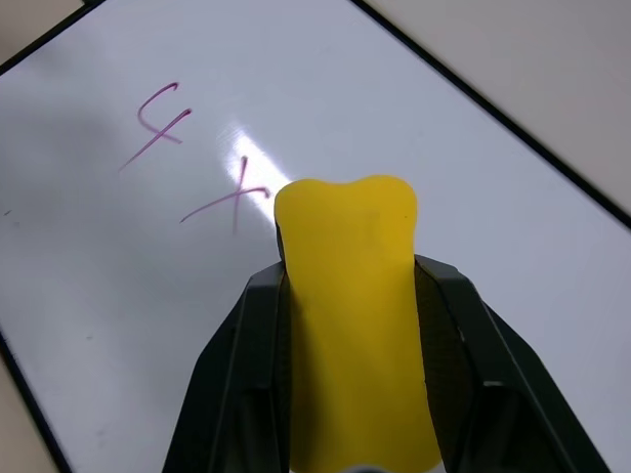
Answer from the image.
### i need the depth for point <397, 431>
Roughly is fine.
About 0.08 meters.

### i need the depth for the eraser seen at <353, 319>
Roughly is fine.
About 0.09 meters.

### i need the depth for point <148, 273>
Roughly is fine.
About 0.16 meters.

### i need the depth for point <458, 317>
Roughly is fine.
About 0.07 meters.

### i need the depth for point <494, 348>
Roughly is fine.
About 0.07 meters.

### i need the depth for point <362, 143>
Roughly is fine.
About 0.16 meters.

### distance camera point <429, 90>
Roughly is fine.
About 0.17 meters.

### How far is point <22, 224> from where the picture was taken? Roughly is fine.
About 0.16 meters.

